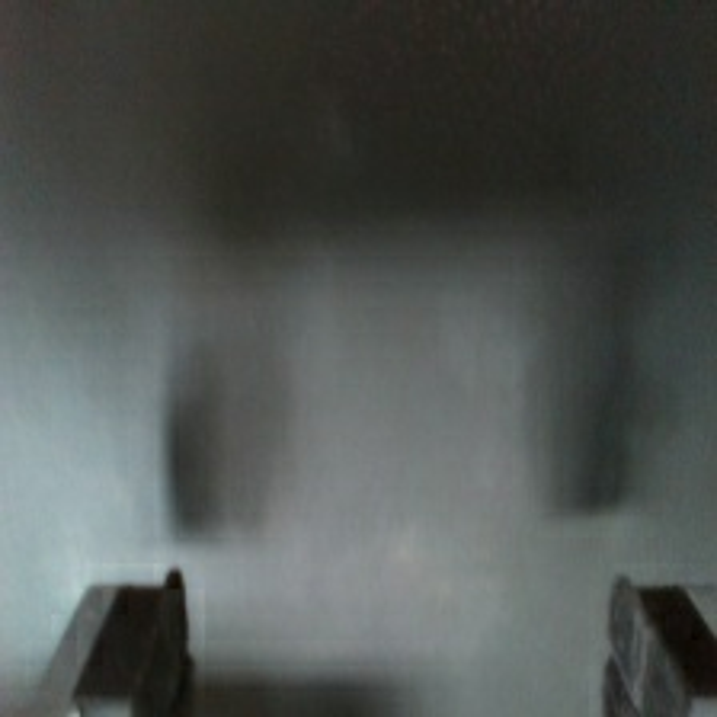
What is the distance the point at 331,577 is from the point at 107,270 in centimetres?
5.0

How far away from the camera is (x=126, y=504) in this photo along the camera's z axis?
0.092m

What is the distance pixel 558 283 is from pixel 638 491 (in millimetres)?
30

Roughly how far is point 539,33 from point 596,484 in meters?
0.048

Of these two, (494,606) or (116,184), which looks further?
(494,606)

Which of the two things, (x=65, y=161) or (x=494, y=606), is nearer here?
(x=65, y=161)

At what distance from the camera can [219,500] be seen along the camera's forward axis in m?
0.093

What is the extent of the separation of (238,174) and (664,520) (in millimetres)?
85

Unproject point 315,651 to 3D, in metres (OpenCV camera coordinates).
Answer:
(-0.010, 0.034, 0.101)

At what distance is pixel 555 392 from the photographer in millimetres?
90

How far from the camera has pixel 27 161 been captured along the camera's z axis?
0.256 feet

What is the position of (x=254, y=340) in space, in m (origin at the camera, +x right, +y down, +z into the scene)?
(-0.019, -0.001, 0.086)

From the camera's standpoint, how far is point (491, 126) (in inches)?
3.10

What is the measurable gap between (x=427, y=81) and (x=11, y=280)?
0.227 feet

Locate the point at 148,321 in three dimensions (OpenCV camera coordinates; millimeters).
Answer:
(-36, -3, 85)

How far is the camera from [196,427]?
89 millimetres

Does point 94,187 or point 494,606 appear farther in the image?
point 494,606

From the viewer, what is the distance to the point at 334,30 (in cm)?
7.5

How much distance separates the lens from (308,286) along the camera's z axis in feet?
0.276

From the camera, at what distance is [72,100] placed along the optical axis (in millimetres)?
76

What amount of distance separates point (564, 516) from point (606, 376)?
0.017 m
